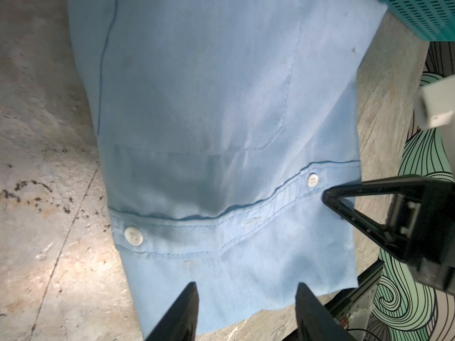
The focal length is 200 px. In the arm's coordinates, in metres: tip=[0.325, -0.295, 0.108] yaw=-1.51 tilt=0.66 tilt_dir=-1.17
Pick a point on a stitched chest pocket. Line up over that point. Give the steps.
Stitched chest pocket: at (258, 106)
Going straight down, the gripper lands at: (202, 244)
Error right in the picture ≈ 0.031 m
Error up in the picture ≈ 0.081 m
Picture right, in the arm's axes = (cos(yaw), sin(yaw)) = (cos(-1.51), sin(-1.51)) = (0.061, -0.998)
Picture up, in the arm's axes = (-sin(yaw), cos(yaw)) = (0.998, 0.061)
Move = error right × picture right + error up × picture up = 0.031 × (0.061, -0.998) + 0.081 × (0.998, 0.061) = (0.083, -0.026) m
Target = tip + move = (0.325, -0.295) + (0.083, -0.026) = (0.408, -0.321) m
Distance to move = √(0.083² + (-0.026)²) = 0.087 m
Lined up before the move (within 0.02 m)? 0.087 ≥ 0.02, so no
